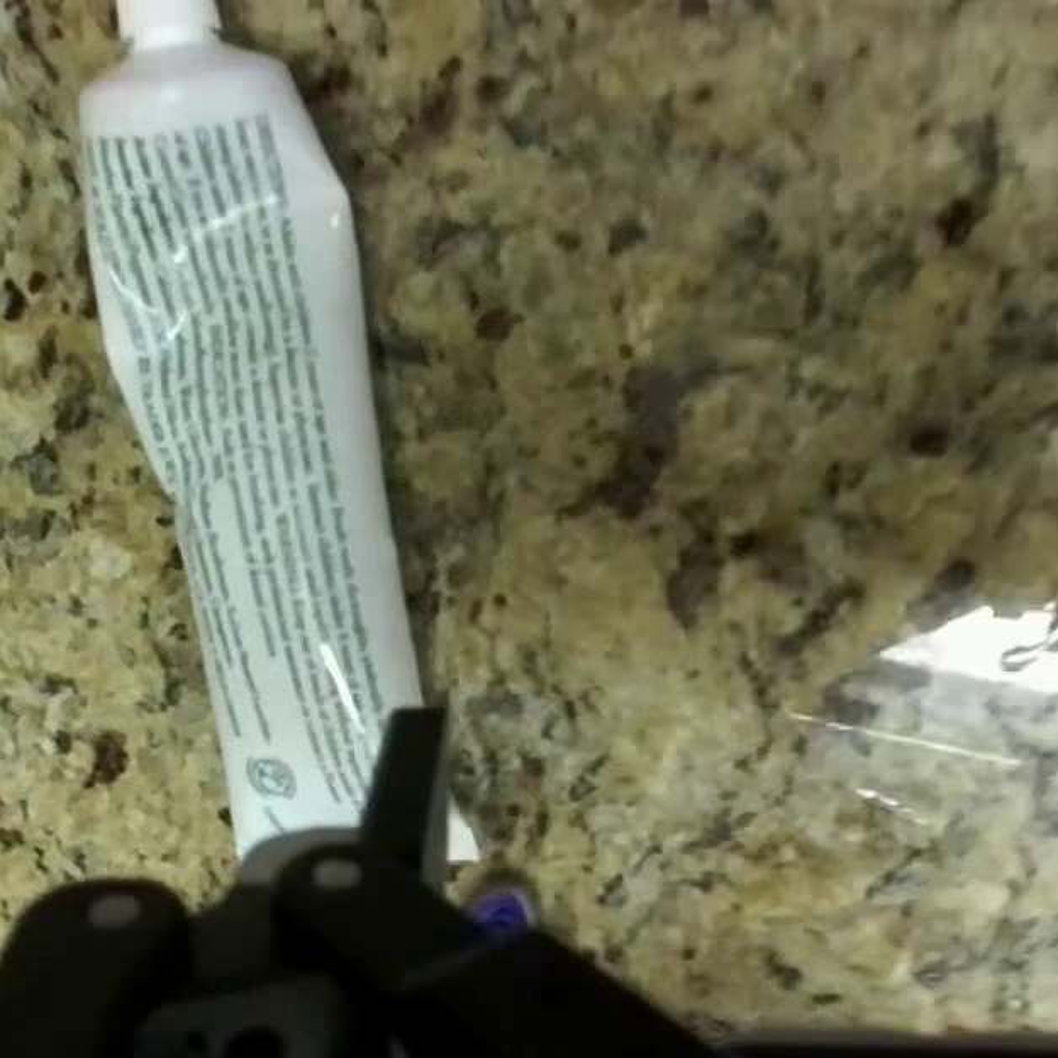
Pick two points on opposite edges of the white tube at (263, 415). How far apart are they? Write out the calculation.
Physical span ≈ 4.4 cm
Endpoints: (137, 435), (373, 399)
Span in pixels = √((373 - 137)² + (435 - 399)²) = 239 px
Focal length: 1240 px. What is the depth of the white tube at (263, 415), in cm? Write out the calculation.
Depth = focal length · physical span / span in pixels = 1240 · 4.4 / 239 = 22.8 cm
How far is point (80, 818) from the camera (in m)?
0.28
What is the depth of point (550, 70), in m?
0.22
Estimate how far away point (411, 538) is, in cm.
24.2
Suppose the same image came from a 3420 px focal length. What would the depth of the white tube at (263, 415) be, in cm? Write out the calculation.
Depth = focal length · physical span / span in pixels = 3420 · 4.4 / 239 = 63.0 cm
